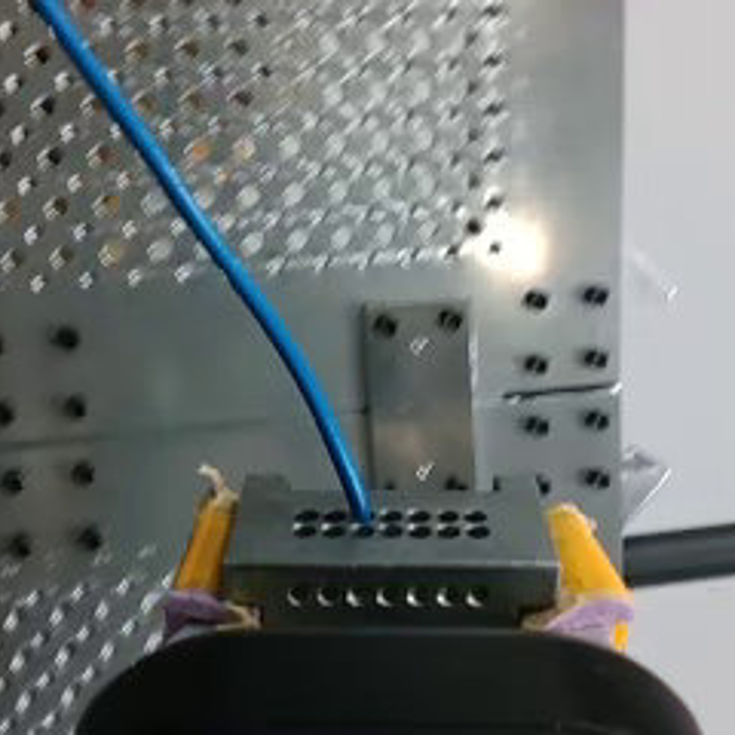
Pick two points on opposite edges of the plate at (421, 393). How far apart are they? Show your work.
Real size: about 5.0 cm
Edge pixels: (365, 407), (469, 403)
Size in the image = sqrt((469 - 365)^2 + (407 - 403)^2) = 104 px
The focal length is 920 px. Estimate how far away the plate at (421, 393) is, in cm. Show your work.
Distance from the camera = focal length * real size / size in the image = 920 * 5.0 / 104 = 44.2 cm
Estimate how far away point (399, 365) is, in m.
0.43
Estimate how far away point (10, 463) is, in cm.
41.1
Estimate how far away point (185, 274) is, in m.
0.41
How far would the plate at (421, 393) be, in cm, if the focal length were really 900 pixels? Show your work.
Distance from the camera = focal length * real size / size in the image = 900 * 5.0 / 104 = 43.3 cm
